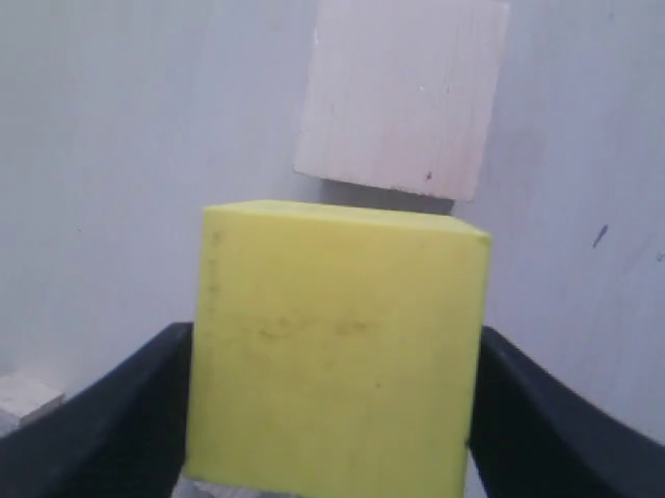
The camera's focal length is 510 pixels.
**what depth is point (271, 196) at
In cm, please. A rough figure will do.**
31 cm

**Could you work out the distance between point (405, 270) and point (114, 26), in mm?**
299 mm

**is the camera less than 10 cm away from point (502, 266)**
No

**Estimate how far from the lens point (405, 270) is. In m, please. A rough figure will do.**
0.09 m

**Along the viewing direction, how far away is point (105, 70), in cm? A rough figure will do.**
32 cm

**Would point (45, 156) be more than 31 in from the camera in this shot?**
No

